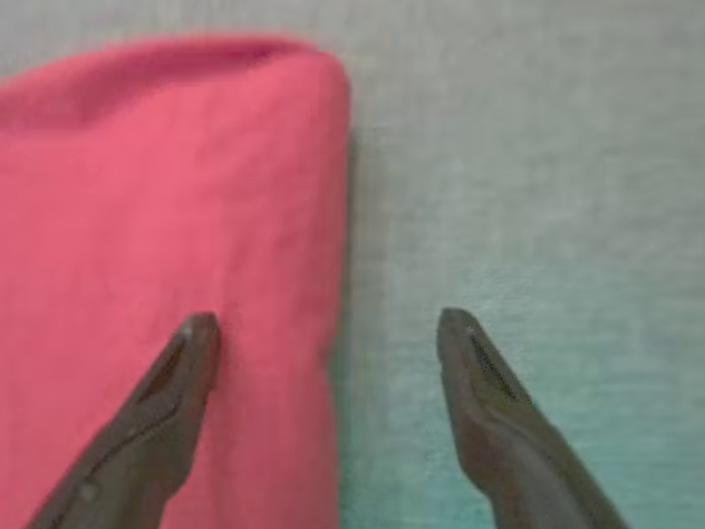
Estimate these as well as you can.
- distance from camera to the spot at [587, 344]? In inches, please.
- Roughly 5.0in from the viewpoint.
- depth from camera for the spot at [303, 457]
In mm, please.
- It's roughly 105mm from the lens.
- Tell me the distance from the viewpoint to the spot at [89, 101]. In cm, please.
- 13.2cm or so.
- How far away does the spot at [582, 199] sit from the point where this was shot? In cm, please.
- Roughly 13.8cm from the viewpoint.
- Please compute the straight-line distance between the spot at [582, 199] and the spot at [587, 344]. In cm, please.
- The distance is about 3.6cm.
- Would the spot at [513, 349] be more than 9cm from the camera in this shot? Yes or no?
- Yes
